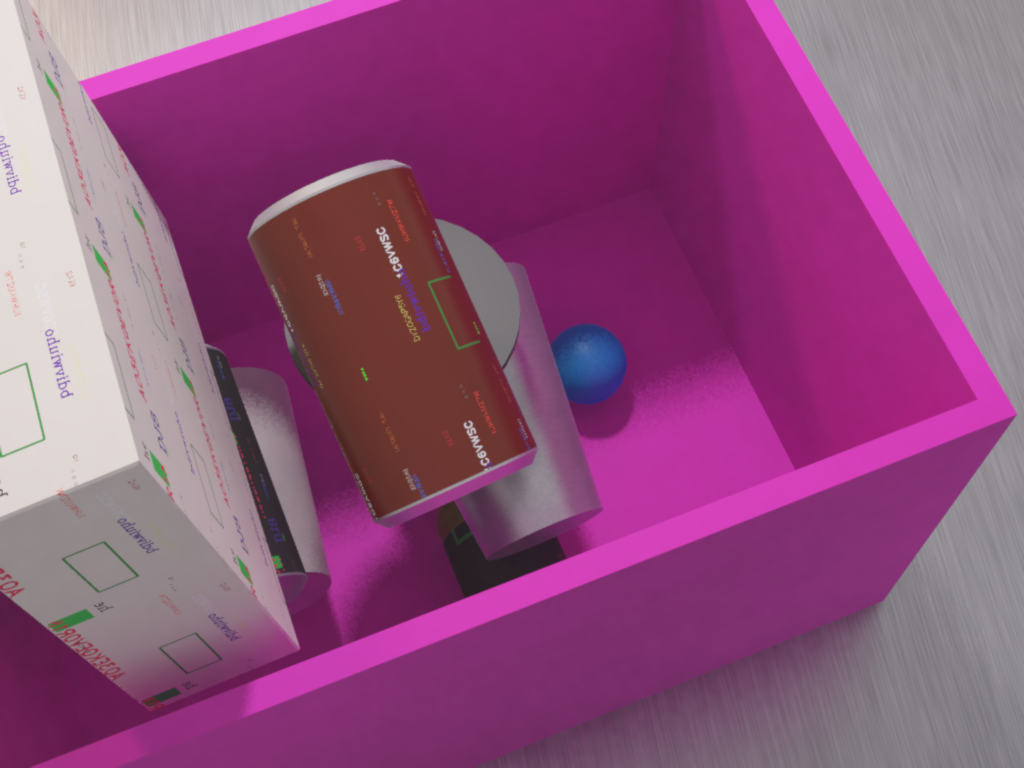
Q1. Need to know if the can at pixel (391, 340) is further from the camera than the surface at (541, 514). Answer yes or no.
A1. No.

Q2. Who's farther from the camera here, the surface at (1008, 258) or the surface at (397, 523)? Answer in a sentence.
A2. That's the surface at (1008, 258).

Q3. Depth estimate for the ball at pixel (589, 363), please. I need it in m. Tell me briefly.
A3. Around 0.758 m.

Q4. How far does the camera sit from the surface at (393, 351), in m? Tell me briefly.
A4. 0.548 m, roughly.

